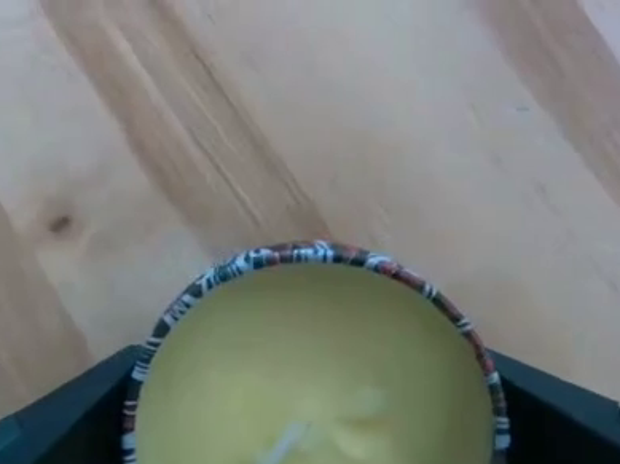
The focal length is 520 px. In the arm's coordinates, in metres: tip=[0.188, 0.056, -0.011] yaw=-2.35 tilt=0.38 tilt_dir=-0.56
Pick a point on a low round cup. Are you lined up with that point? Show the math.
Low round cup: at (313, 418)
Spot straight below the gripper: (313, 371)
Gap right in the image ≈ 0.000 m
Gap up in the image ≈ -0.004 m
Image right, in the arm's axes = (cos(yaw), sin(yaw)) = (cos(-2.35), sin(-2.35)) = (-0.703, -0.711)
Image up, in the arm's axes = (-sin(yaw), cos(yaw)) = (0.711, -0.703)
Move = gap right × image right + gap up × image up = 0.000 × (-0.703, -0.711) + (-0.004) × (0.711, -0.703) = (-0.003, 0.003) m
Target = tip + move = (0.188, 0.056) + (-0.003, 0.003) = (0.185, 0.059) m
Length of the move = √((-0.003)² + 0.003²) = 0.004 m
Lined up (within 0.02 m)? 0.004 < 0.02, so yes
